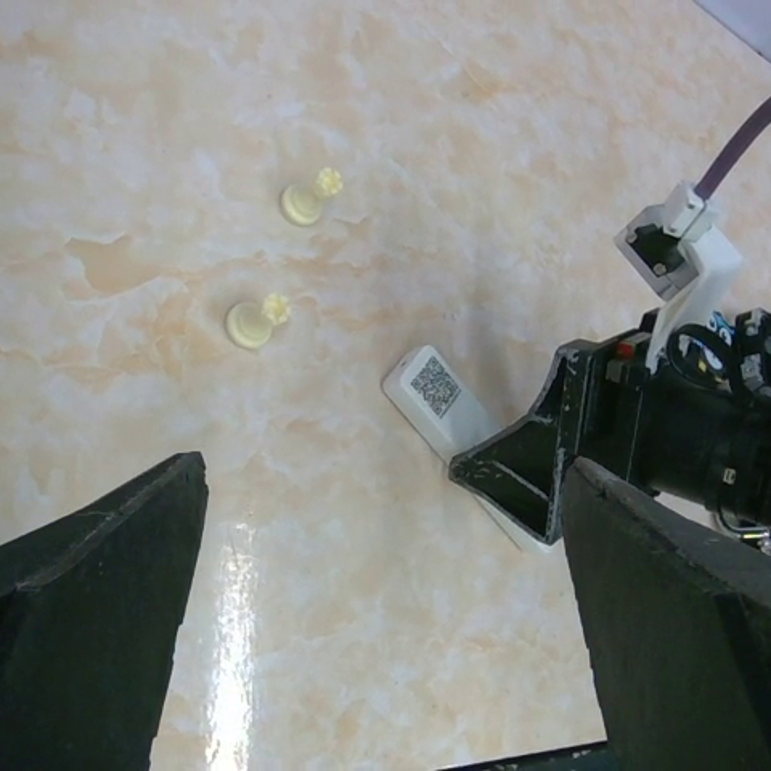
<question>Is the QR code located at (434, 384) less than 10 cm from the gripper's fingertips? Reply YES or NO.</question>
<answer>NO.</answer>
